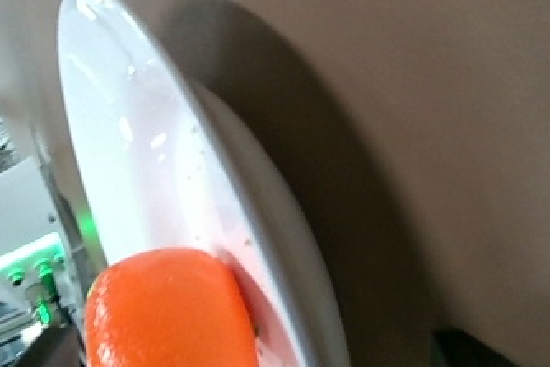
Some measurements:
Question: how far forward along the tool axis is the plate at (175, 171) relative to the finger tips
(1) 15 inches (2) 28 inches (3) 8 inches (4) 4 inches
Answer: 4

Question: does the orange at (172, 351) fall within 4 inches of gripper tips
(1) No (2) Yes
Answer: 2

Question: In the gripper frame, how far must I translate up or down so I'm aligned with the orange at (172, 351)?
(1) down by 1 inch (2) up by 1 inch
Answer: 1

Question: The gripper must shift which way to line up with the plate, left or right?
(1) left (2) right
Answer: 1

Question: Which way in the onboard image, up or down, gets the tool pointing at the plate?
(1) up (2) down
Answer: 1

